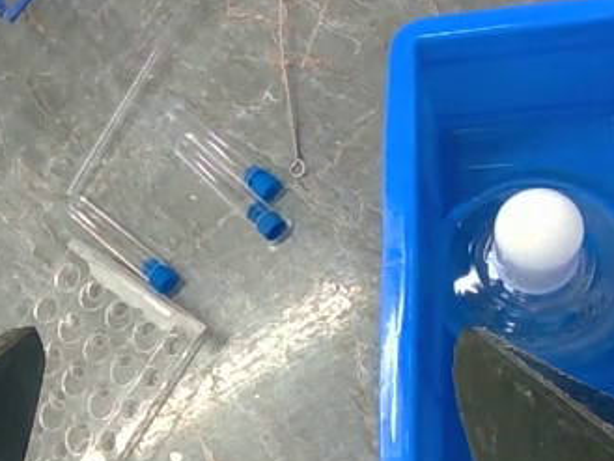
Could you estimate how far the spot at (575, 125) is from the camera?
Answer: 342 millimeters or so.
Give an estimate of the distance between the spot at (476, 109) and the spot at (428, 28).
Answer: Roughly 59 millimeters in a straight line.
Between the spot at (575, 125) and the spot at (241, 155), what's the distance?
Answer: I get 164 millimeters.
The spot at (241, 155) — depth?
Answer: The spot at (241, 155) sits about 390 millimeters away.
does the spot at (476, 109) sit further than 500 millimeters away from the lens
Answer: no
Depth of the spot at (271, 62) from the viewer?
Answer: Somewhere near 407 millimeters.
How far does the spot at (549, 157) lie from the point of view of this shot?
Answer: Estimated at 342 millimeters.
